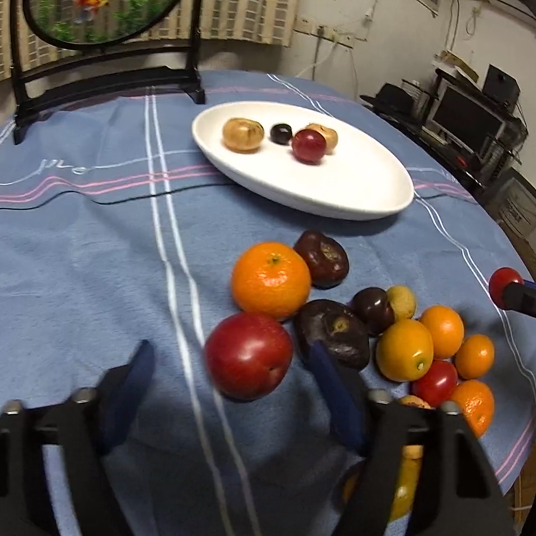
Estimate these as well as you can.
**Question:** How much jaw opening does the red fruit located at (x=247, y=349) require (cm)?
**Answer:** 4.0 centimeters, roughly.

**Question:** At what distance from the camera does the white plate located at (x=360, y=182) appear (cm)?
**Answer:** 26.7 centimeters from the camera.

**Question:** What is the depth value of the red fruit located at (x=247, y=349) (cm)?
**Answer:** Depth: 11.0 centimeters.

